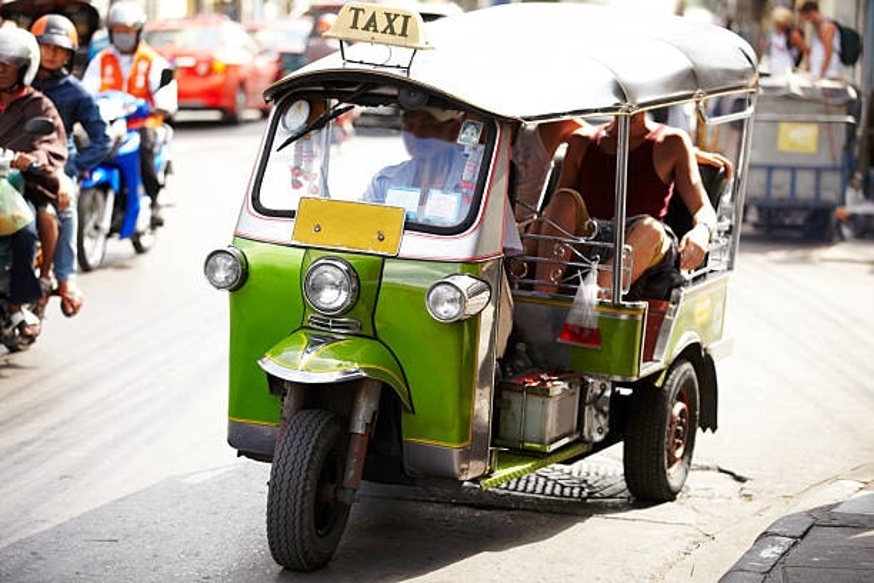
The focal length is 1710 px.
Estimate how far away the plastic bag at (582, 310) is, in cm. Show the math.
Edge pixels: (592, 262), (592, 348)
True span ≈ 34.5 cm
Span in pixels = 348 - 262 = 86 px
Depth = focal length * true span / span in pixels = 1710 * 34.5 / 86 = 686.0 cm
